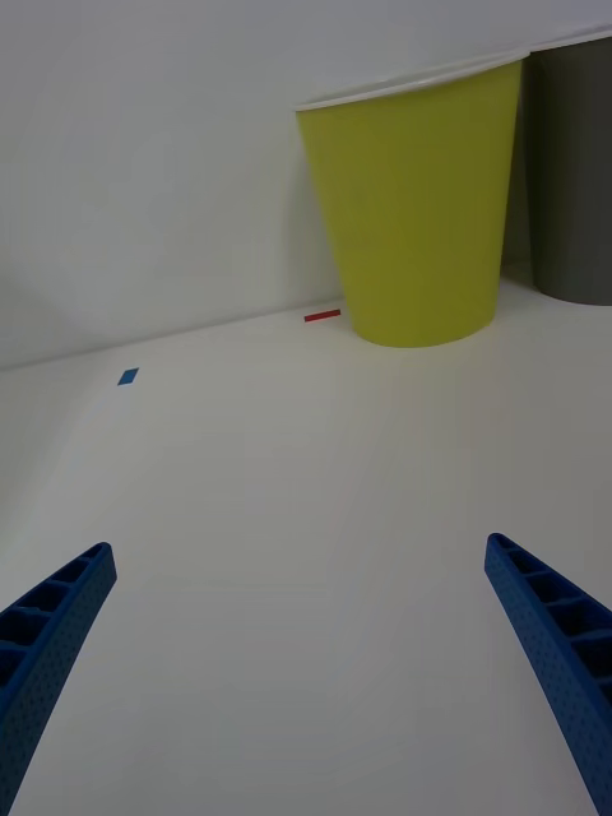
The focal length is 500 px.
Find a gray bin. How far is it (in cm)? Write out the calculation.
Position in the image: (568, 103)
Edges: (567, 45), (567, 300)
Span in pixels = 300 - 45 = 255 px
True span ~ 22.3 cm
Distance = focal length * true span / span in pixels = 500 * 22.3 / 255 = 43.7 cm
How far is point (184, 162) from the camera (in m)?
0.56
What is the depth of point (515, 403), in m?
0.40
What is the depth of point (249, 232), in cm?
61.2
